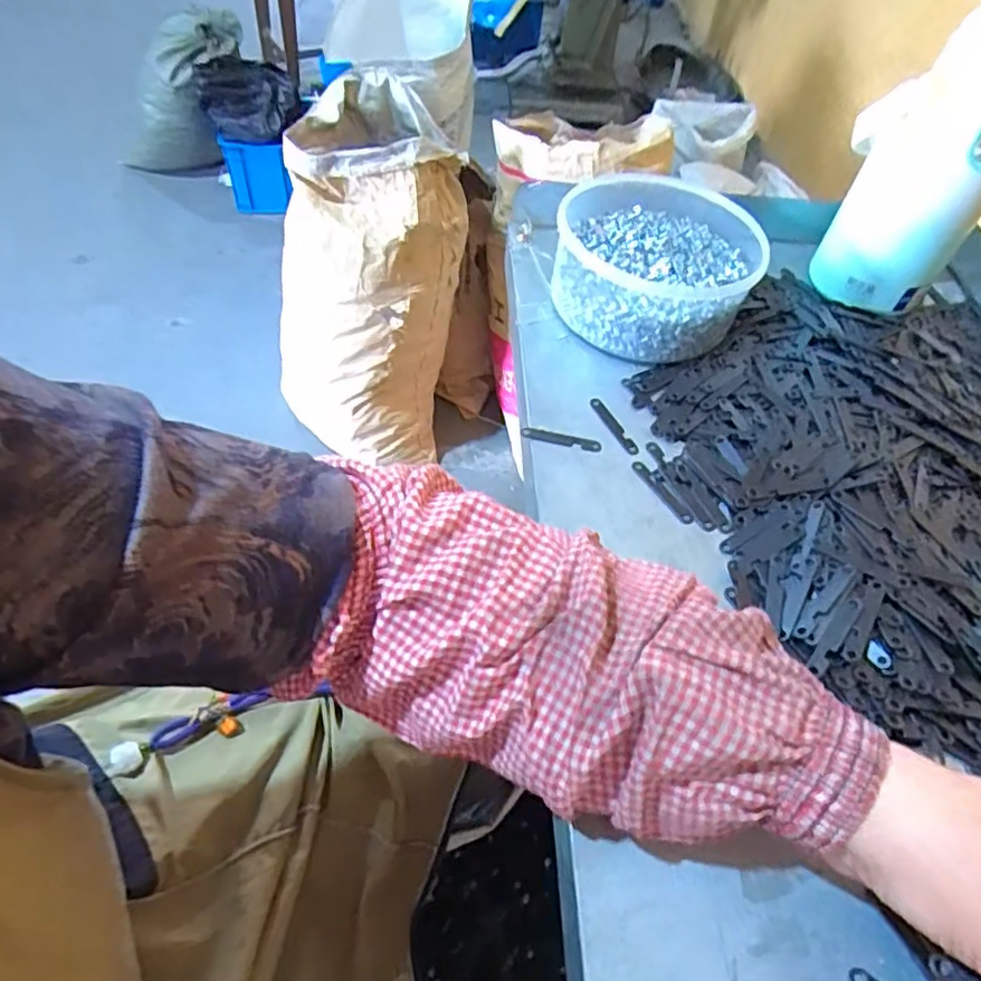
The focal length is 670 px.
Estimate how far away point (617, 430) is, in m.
0.447
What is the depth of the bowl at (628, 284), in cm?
51.3
